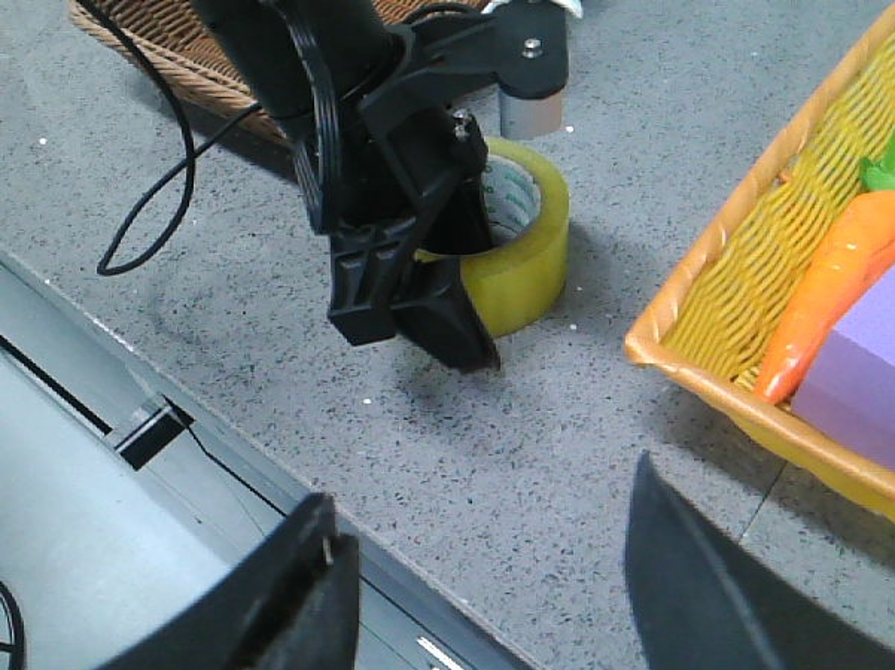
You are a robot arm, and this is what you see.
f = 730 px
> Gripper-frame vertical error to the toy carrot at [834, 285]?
Down by 25 mm.
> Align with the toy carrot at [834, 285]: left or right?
Right.
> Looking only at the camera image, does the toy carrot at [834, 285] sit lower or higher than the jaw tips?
Higher.
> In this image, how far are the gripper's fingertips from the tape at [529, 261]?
246 mm.
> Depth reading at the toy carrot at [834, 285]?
341 mm.
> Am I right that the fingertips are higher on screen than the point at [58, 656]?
Yes.
